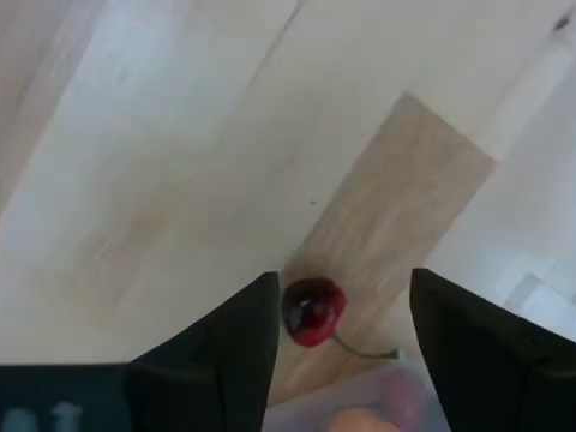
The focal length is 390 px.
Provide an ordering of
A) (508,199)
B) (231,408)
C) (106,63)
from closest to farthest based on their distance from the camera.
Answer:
(231,408) < (106,63) < (508,199)

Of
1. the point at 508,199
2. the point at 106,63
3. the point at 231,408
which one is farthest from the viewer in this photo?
the point at 508,199

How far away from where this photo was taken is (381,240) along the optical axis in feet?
0.485

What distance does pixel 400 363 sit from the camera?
16.3 cm

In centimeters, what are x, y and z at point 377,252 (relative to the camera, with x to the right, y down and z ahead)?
(3.5, 1.4, 14.9)

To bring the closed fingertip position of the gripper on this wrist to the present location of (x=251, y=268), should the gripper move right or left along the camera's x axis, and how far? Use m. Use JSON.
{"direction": "left", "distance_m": 0.029}

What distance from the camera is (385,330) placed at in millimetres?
161

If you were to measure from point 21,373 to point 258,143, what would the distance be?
104 mm

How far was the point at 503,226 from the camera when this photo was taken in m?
0.153

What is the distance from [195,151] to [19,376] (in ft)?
0.331

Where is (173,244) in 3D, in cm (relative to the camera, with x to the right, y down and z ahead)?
(-4.0, 1.0, 13.9)

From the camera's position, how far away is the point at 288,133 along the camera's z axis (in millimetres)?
132

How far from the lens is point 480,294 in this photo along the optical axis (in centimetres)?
16.1

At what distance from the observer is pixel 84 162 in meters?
0.128

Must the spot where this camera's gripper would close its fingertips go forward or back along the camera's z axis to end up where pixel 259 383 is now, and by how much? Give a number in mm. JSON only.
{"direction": "back", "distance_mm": 28}

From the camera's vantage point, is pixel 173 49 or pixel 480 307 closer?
pixel 480 307

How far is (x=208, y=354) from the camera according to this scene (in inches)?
2.43

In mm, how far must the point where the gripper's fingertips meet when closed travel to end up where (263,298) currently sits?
31

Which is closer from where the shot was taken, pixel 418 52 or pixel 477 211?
pixel 418 52

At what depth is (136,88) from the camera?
123 millimetres

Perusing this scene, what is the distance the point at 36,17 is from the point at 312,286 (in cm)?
11.9

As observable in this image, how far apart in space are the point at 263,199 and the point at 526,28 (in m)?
0.109

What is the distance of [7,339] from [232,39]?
131 millimetres

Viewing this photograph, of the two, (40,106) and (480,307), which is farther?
(40,106)

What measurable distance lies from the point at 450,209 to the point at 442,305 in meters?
0.075

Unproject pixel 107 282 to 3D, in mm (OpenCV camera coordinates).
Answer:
(-64, 24, 140)

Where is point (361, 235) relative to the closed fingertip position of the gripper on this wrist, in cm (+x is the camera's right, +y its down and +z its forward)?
(1.2, -1.3, 3.8)
